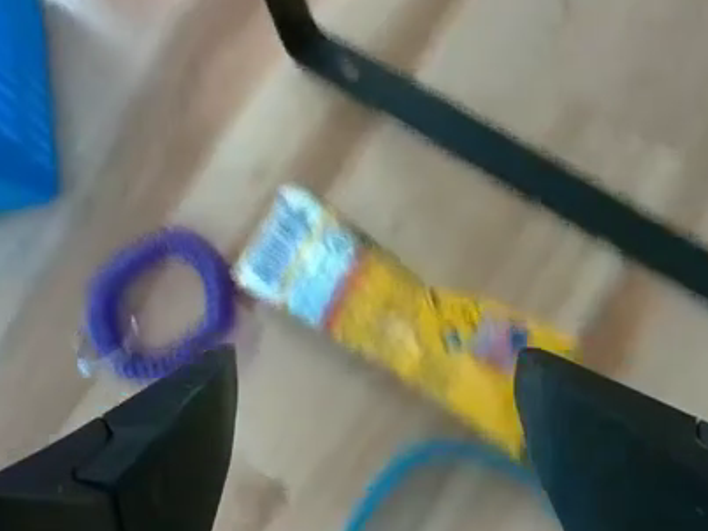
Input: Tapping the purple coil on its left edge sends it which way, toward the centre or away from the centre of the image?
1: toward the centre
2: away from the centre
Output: 1
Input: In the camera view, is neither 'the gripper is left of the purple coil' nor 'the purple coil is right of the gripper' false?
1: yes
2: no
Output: 2
